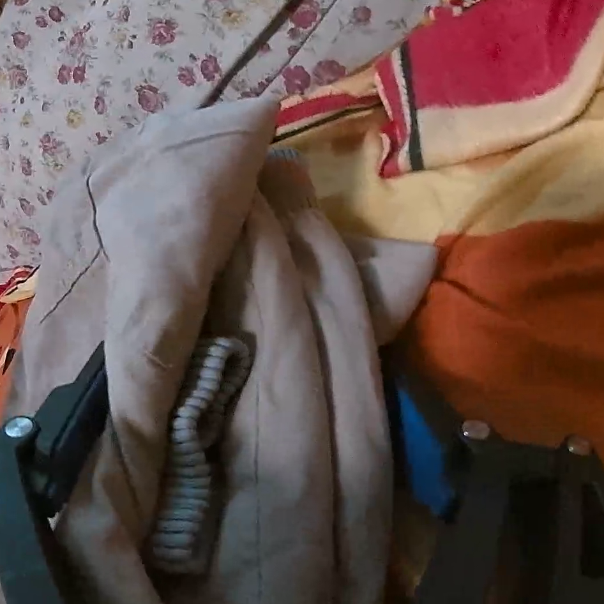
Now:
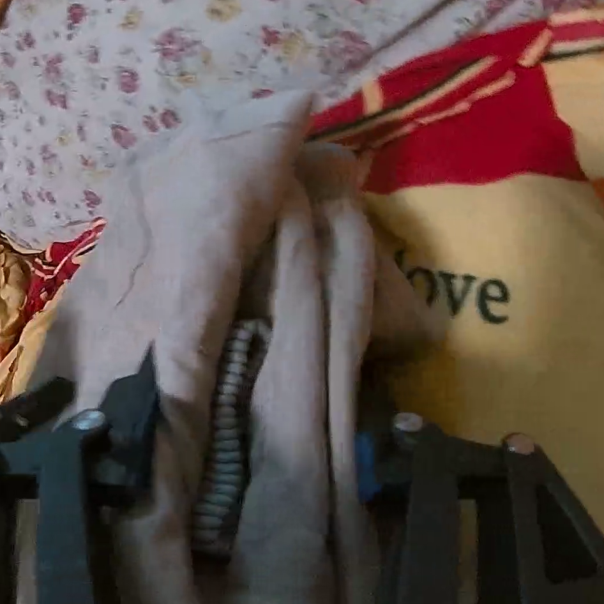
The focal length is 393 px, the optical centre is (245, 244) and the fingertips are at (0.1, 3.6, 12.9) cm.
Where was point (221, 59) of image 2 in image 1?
[75, 156]
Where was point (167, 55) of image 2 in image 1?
[46, 151]
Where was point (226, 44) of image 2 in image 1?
[77, 145]
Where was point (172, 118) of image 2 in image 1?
[53, 195]
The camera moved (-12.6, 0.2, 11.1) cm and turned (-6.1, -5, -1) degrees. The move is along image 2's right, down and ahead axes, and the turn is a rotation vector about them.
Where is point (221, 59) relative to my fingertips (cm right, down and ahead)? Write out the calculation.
Match in image 1: (75, 156)
Lens distortion: too large to triangulate
Estimated depth ≈ 27.3 cm
Right of the camera ≈ -1.8 cm
Down from the camera ≈ -14.0 cm
Offset = (right, down, depth) - fingertips = (-1.8, -14.0, 27.3) - (0.1, 3.6, 12.9) = (-1.9, -17.6, 14.4) cm
Between the fingers? no
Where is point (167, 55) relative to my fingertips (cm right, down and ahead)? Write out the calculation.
Match in image 1: (46, 151)
Lens distortion: too large to triangulate
Estimated depth ≈ 29.5 cm
Right of the camera ≈ -6.5 cm
Down from the camera ≈ -15.7 cm
Offset = (right, down, depth) - fingertips = (-6.5, -15.7, 29.5) - (0.1, 3.6, 12.9) = (-6.6, -19.3, 16.6) cm
Between the fingers? no
